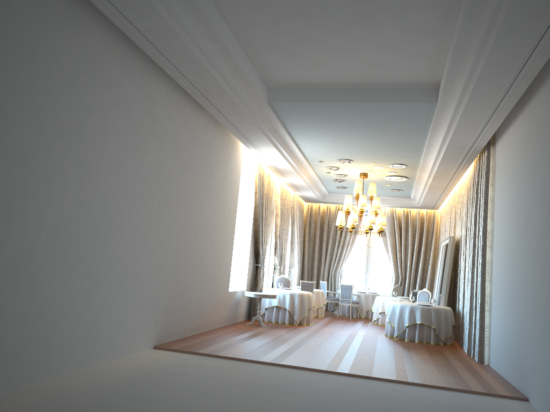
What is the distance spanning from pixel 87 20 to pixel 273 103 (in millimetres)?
3791

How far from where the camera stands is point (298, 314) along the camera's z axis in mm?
12226

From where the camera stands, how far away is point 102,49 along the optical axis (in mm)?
5761

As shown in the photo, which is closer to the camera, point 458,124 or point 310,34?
point 310,34

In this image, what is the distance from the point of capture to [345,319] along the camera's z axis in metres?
15.1

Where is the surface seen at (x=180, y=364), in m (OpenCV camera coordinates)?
(-1.29, 2.18, 6.54)

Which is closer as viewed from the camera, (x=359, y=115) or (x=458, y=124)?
(x=458, y=124)

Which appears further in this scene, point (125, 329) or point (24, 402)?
point (125, 329)

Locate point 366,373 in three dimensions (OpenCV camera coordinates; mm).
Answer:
(1322, 2423, 6877)

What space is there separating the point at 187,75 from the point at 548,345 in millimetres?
5887

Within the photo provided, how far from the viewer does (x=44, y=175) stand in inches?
194

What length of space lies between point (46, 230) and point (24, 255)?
1.21 ft

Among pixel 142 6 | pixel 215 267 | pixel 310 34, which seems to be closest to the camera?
pixel 142 6

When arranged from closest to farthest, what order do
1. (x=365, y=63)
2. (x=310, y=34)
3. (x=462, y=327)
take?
(x=310, y=34) → (x=365, y=63) → (x=462, y=327)

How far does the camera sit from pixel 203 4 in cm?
557

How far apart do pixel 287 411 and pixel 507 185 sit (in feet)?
18.2

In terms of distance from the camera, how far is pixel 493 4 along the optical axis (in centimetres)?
474

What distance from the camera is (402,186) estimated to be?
15.1 meters

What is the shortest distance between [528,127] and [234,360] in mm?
5548

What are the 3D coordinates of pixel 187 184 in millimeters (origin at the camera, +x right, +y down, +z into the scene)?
(-1536, -373, 8383)

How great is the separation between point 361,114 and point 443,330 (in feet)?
18.3

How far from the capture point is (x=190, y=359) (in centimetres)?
696

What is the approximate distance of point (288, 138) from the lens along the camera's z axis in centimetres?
1055
